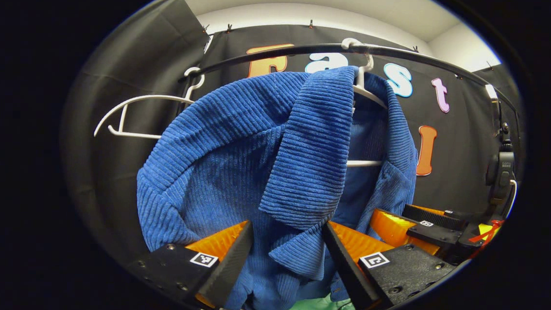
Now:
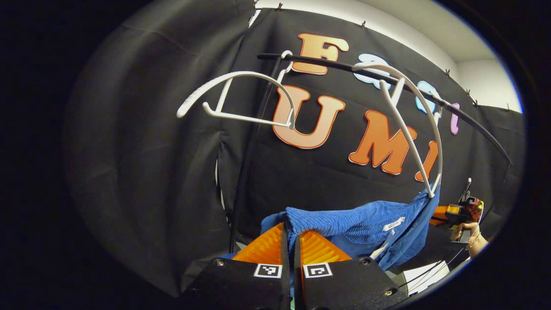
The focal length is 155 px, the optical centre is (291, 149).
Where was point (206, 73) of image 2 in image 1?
[164, 105]
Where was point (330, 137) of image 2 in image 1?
hidden
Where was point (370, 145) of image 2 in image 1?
hidden
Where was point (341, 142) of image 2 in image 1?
hidden
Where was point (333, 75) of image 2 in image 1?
hidden
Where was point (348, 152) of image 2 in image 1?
hidden
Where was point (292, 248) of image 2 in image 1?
on the gripper
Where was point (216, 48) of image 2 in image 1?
[171, 81]
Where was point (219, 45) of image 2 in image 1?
[174, 78]
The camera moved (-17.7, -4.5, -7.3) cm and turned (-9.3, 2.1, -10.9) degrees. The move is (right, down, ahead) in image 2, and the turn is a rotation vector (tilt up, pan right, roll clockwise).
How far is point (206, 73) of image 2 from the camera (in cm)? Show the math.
In image 1: (164, 105)
Lens distortion: too large to triangulate
Estimated depth ≈ 50.8 cm
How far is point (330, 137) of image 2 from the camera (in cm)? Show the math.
In image 1: hidden, so can't triangulate
Estimated depth ≈ 70.6 cm
